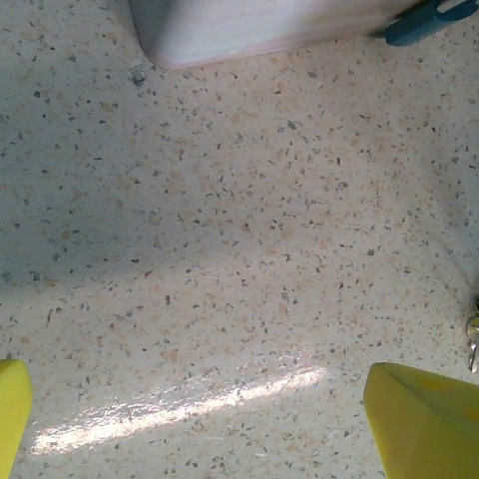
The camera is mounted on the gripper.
(1) How far forward of the tool tip is the key @ (x=478, y=321), along the tool axis?
Solution: Around 10.4 centimeters
(2) How far forward of the tool tip is the padlock @ (x=425, y=21), along the tool axis?
Solution: Around 11.6 centimeters
(3) Where does the padlock @ (x=425, y=21) lie vertically with respect to the gripper's line of approach, according to the wrist camera?
Solution: Up 8.1 centimeters
(4) With respect to the gripper, is the padlock @ (x=425, y=21) located on the left or on the right?
Solution: Right
(5) Estimate the left/right move needed to align the gripper with the key @ (x=478, y=321).
Solution: Right 15.5 centimeters
